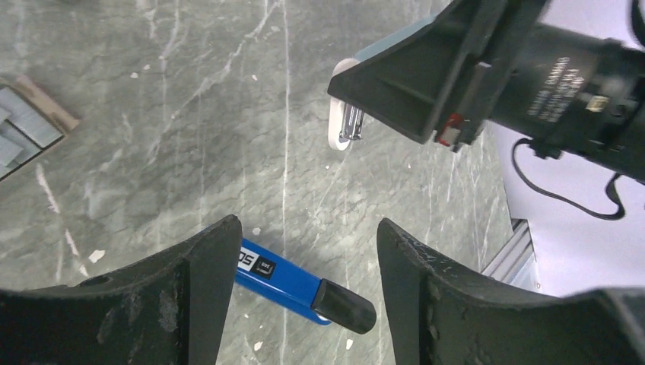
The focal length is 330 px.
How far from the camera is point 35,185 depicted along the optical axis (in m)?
0.188

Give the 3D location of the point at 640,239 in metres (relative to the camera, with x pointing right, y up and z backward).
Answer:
(0.511, -0.088, -0.522)

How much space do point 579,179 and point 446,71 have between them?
52.8cm

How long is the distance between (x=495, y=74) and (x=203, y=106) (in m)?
0.200

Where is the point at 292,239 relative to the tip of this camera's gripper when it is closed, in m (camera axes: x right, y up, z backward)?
(-0.020, -0.032, -0.149)

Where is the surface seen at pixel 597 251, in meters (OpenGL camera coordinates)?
(0.486, -0.118, -0.572)

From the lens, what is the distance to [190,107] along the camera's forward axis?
0.809 feet

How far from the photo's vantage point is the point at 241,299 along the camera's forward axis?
264mm

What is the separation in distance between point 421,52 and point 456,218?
0.349m

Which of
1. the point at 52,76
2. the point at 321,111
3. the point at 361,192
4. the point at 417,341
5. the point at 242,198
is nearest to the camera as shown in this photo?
the point at 417,341

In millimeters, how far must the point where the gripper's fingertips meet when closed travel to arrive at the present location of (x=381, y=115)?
95

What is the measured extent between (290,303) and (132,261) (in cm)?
12.7

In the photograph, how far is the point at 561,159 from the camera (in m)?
0.559

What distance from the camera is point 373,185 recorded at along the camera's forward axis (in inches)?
14.54

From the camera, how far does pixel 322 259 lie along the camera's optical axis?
31.8cm

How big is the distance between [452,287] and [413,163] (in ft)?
1.185

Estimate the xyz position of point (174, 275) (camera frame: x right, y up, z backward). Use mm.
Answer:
(-37, -23, -82)

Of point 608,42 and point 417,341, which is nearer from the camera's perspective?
point 417,341

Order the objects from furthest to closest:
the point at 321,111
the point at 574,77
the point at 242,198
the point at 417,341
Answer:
the point at 321,111, the point at 242,198, the point at 574,77, the point at 417,341

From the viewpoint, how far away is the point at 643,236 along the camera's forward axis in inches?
20.37

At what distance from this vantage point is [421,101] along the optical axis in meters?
0.191

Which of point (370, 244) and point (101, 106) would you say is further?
point (370, 244)

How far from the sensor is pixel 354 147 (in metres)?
0.353

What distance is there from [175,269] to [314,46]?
29.1 cm

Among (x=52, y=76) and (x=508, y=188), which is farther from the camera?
(x=508, y=188)

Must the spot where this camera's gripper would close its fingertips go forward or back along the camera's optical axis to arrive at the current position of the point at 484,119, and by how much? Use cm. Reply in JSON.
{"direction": "forward", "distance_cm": 2.4}

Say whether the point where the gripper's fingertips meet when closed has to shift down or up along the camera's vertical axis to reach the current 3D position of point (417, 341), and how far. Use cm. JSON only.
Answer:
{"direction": "down", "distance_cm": 2.5}
